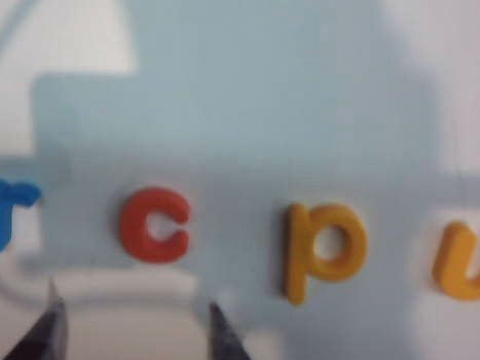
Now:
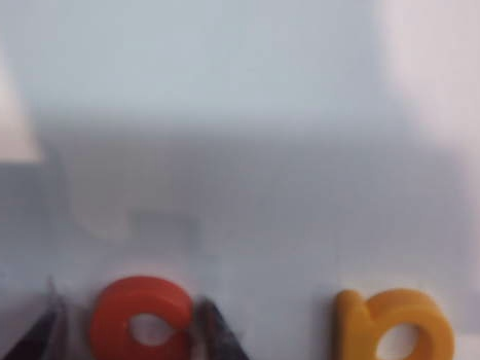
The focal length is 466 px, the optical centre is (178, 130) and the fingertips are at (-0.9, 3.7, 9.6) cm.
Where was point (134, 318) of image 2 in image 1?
[150, 215]
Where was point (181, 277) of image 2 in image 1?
[183, 190]
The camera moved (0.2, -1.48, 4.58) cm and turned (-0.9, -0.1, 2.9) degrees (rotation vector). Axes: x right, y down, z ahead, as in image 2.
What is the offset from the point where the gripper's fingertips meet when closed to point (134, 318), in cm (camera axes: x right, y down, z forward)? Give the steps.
Same point in image 1: (150, 215)
Lens distortion: small
Corrected for the turn = (150, 215) rotated by (0.9, 0.1, -2.9) degrees = (155, 209)
Parallax in y = 209 - 318 = -109 px
Pixels from centre = 209 - 130 = 79 px
Depth = (focal length * move down - pixels from centre * move ahead) / parallax = (466 * (-1.48) - 79 * 4.58) / (-109) = (-689.68 - 361.82) / (-109) = -1051.5 / (-109) = 9.6 cm
Right of the camera = (x - centre x) * depth / focal length = (134 - 178) * 9.6 / 466 = -0.9 cm
Down from the camera = (y - centre y) * depth / focal length = (318 - 130) * 9.6 / 466 = 3.9 cm
From the fingertips = (right, down, depth) - fingertips = (-0.9, 3.9, 9.6) - (-0.9, 3.7, 9.6) = (0.0, 0.2, 0.0) cm
Would the fingertips close on that exact spot? yes
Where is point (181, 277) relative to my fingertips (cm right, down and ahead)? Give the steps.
Same point in image 1: (183, 190)
Lens distortion: small
Corrected for the turn = (183, 190) rotated by (0.9, 0.1, -2.9) degrees = (187, 182)
Parallax in y = 182 - 277 = -95 px
Pixels from centre = 182 - 130 = 52 px
Depth = (focal length * move down - pixels from centre * move ahead) / parallax = (466 * (-1.48) - 52 * 4.58) / (-95) = (-689.68 - 238.16) / (-95) = -927.84 / (-95) = 9.8 cm
Right of the camera = (x - centre x) * depth / focal length = (181 - 178) * 9.8 / 466 = 0.1 cm
Down from the camera = (y - centre y) * depth / focal length = (277 - 130) * 9.8 / 466 = 3.1 cm
From the fingertips = (right, down, depth) - fingertips = (0.1, 3.1, 9.8) - (-0.9, 3.7, 9.6) = (1.0, -0.6, 0.2) cm
Would the fingertips close on that exact spot? maybe
